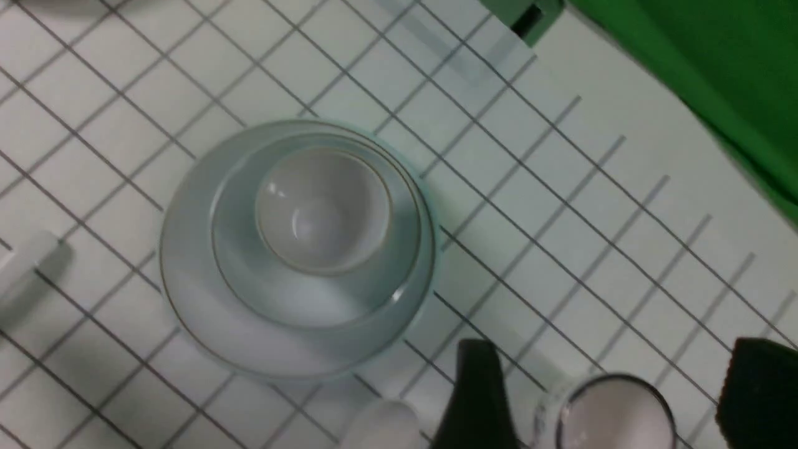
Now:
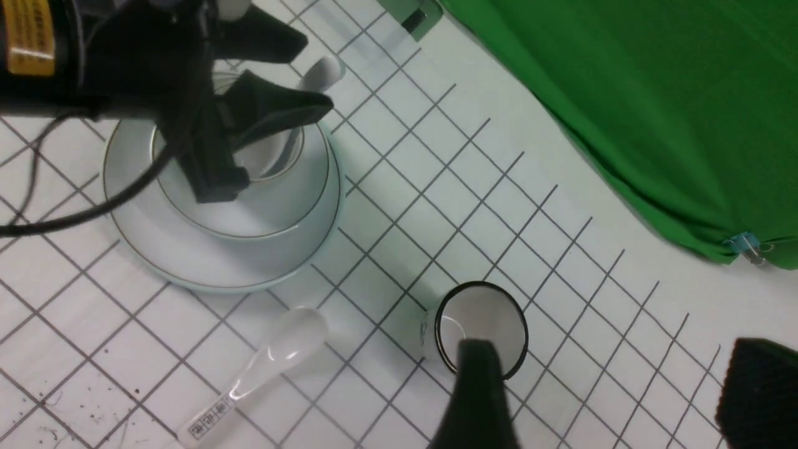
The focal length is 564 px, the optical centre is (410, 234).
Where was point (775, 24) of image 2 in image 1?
out of view
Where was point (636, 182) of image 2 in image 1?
out of view
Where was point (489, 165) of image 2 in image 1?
[622, 197]
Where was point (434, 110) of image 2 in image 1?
[551, 134]
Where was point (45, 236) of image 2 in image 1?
[101, 321]
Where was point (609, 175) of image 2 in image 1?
[779, 198]
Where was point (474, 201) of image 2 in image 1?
[602, 244]
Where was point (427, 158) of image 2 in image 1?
[542, 195]
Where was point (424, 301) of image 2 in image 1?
[539, 375]
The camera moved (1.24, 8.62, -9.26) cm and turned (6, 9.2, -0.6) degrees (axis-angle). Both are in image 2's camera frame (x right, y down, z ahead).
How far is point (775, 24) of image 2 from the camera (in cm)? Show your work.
In image 1: out of view, so can't triangulate
Depth ≈ 42.5 cm
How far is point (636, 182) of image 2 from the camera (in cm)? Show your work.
In image 1: out of view, so can't triangulate
Depth ≈ 59.0 cm
